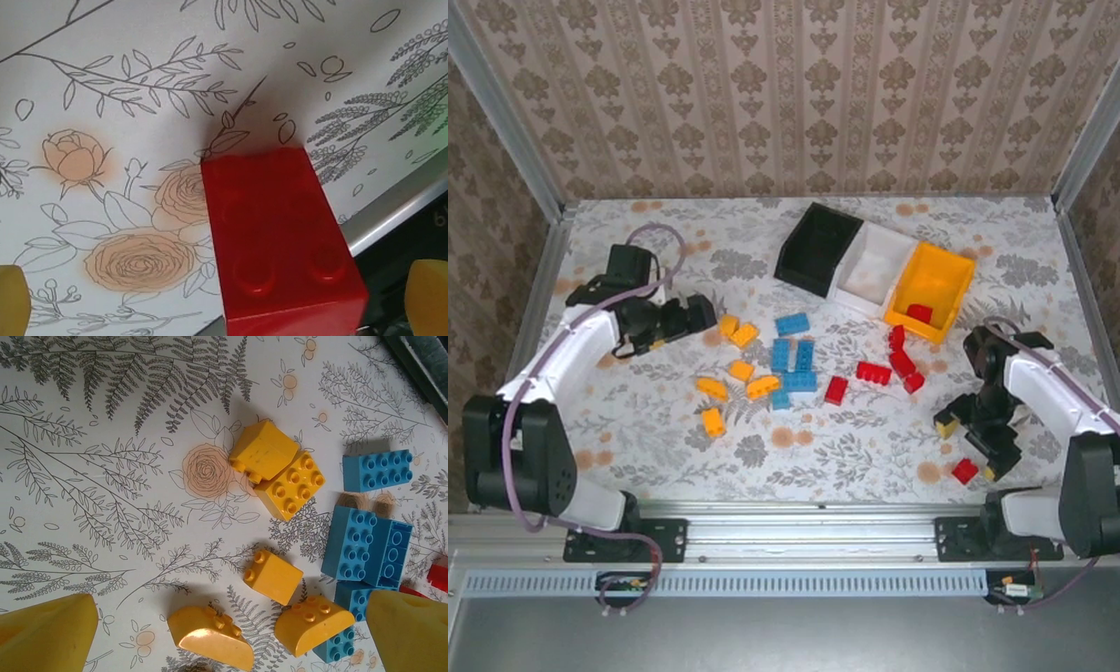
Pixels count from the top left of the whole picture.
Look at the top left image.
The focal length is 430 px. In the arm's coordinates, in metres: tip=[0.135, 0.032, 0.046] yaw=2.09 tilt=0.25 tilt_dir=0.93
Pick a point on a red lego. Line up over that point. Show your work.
Red lego: at (282, 252)
Spot straight below the gripper: (216, 266)
Offset right in the image ≈ 0.016 m
Offset up in the image ≈ -0.001 m
Image right, in the arm's axes = (cos(yaw), sin(yaw)) = (cos(2.09), sin(2.09)) = (-0.496, 0.868)
Image up, in the arm's axes = (-sin(yaw), cos(yaw)) = (-0.868, -0.496)
Move = offset right · image right + offset up · image up = 0.016 · (-0.496, 0.868) + (-0.001) · (-0.868, -0.496) = (-0.007, 0.014) m
Target = tip + move = (0.135, 0.032) + (-0.007, 0.014) = (0.128, 0.046) m
Distance to move = √((-0.007)² + 0.014²) = 0.016 m
Lined up to begin with (within 0.02 m)? 0.016 < 0.02, so yes
